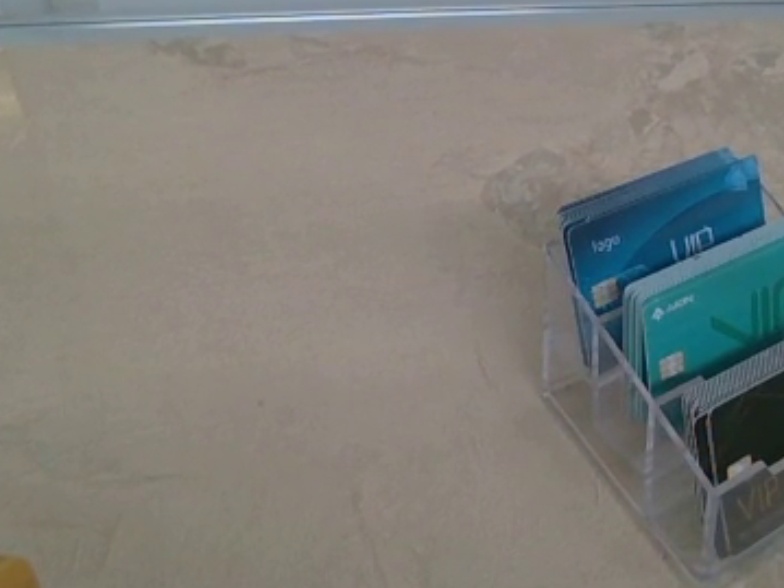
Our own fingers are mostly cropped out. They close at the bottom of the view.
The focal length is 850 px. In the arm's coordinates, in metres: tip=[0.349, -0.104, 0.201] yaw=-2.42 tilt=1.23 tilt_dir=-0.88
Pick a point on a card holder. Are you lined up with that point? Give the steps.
Card holder: pixel (713, 516)
Going straight down, the gripper lands: below the picture
Gap right in the picture ≈ 0.099 m
Gap up in the picture ≈ 0.094 m
Picture right, in the arm's axes = (cos(yaw), sin(yaw)) = (cos(-2.42), sin(-2.42)) = (-0.751, -0.661)
Picture up, in the arm's axes = (-sin(yaw), cos(yaw)) = (0.661, -0.751)
Move = gap right · picture right + gap up · picture up = 0.099 · (-0.751, -0.661) + 0.094 · (0.661, -0.751) = (-0.012, -0.136) m
New position = tip + move = (0.349, -0.104) + (-0.012, -0.136) = (0.337, -0.240) m
Distance to move = √((-0.012)² + (-0.136)²) = 0.137 m
Lined up (within 0.02 m)? 0.137 ≥ 0.02, so no
